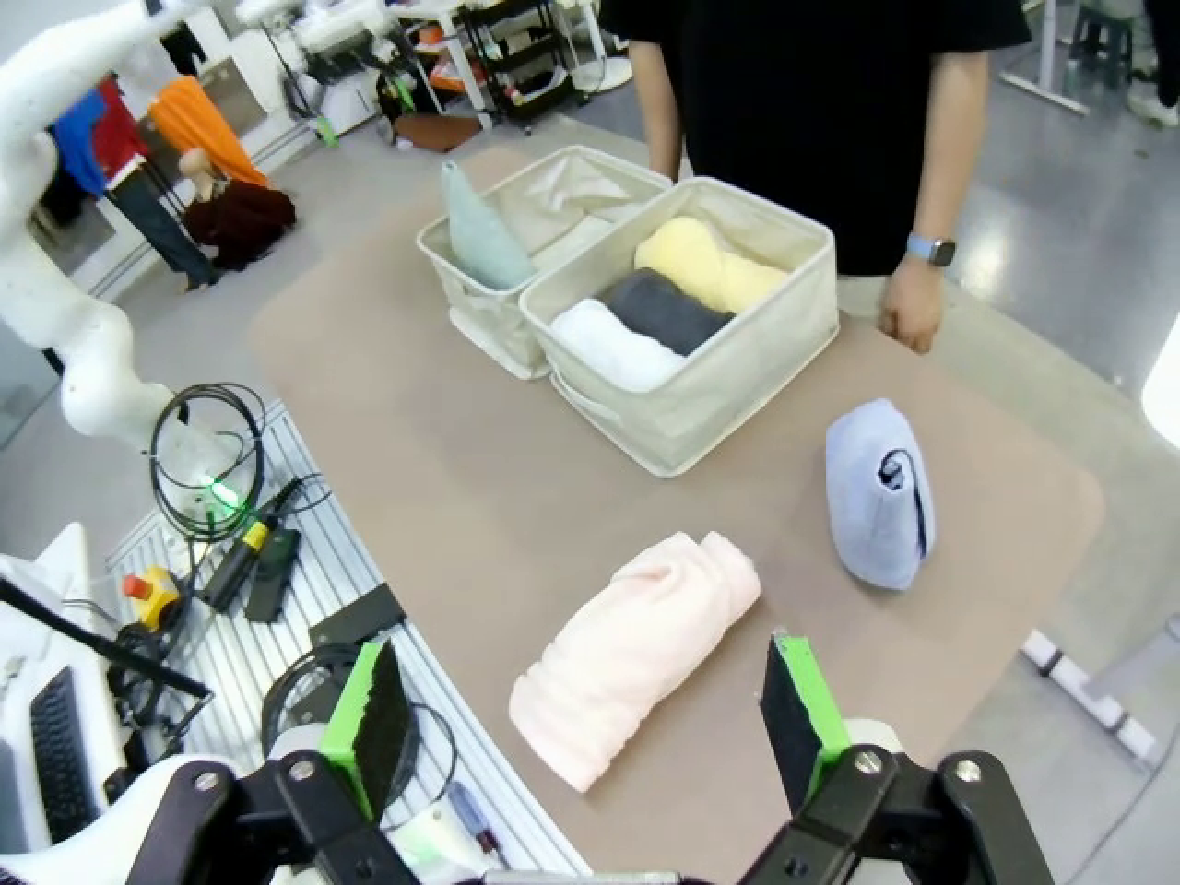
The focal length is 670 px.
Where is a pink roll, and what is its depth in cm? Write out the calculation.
Location: (637, 640)
Edge pixels: (536, 752), (727, 539)
Size in the image = sqrt((727 - 536)**2 + (752 - 539)**2) = 286 px
Real size ~ 23.7 cm
Depth = focal length * real size / size in the image = 670 * 23.7 / 286 = 55.5 cm
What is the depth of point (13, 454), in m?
2.95
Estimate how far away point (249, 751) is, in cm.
77.0
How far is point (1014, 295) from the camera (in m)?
1.77
